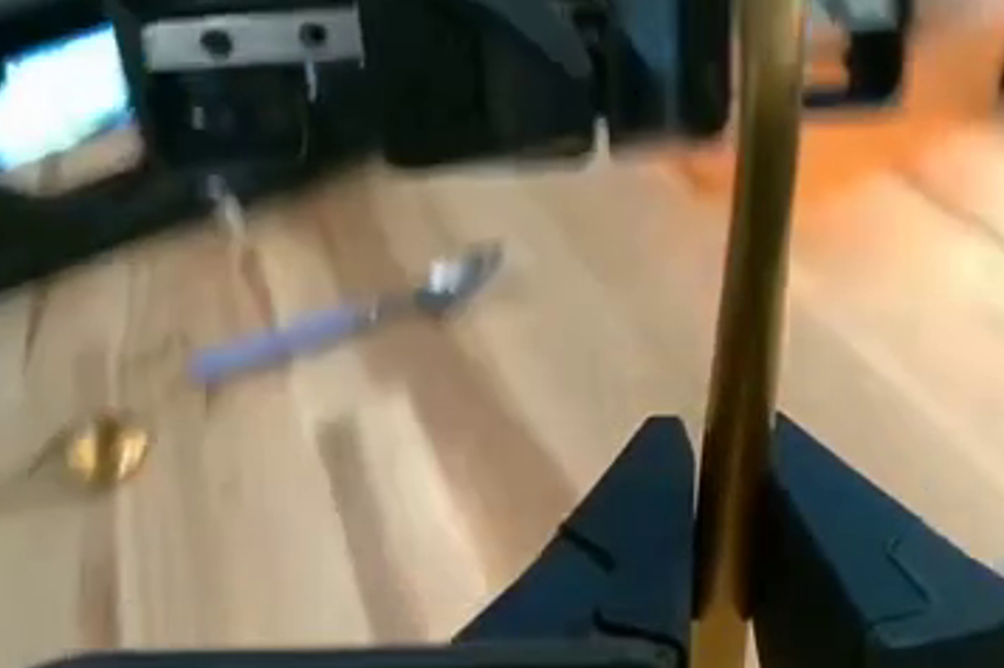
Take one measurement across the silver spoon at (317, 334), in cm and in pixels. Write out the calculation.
Physical size ≈ 15.9 cm
Opposite edges: (199, 380), (501, 264)
Size in the image = √((501 - 199)² + (380 - 264)²) = 324 px
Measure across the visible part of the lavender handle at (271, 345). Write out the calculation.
Physical size ≈ 9.3 cm
Opposite edges: (190, 371), (370, 314)
Size in the image = √((370 - 190)² + (371 - 314)²) = 189 px
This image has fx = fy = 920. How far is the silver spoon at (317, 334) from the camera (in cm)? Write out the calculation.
Depth = focal length · physical size / size in the image = 920 · 15.9 / 324 = 45.1 cm
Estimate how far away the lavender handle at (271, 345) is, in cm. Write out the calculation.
Depth = focal length · physical size / size in the image = 920 · 9.3 / 189 = 45.3 cm
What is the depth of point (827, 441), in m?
0.357
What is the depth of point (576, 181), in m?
0.524
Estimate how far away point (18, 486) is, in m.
0.414
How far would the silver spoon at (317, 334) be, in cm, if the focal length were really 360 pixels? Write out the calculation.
Depth = focal length · physical size / size in the image = 360 · 15.9 / 324 = 17.7 cm
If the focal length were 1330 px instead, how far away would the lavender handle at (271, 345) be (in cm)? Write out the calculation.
Depth = focal length · physical size / size in the image = 1330 · 9.3 / 189 = 65.4 cm
